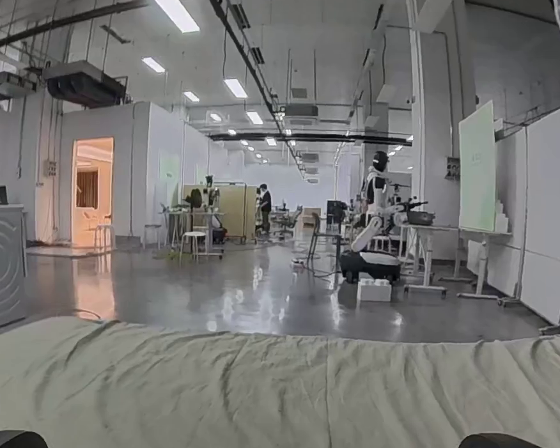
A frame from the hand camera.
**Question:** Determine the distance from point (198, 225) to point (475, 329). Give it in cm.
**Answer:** Approx. 519 cm

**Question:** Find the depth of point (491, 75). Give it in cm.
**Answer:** Approx. 671 cm

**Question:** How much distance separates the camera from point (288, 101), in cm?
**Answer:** Approx. 836 cm

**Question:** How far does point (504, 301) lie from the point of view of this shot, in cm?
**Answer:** Approx. 317 cm

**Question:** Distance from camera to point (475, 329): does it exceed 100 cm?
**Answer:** Yes

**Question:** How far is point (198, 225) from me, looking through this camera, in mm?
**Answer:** Approx. 6657 mm

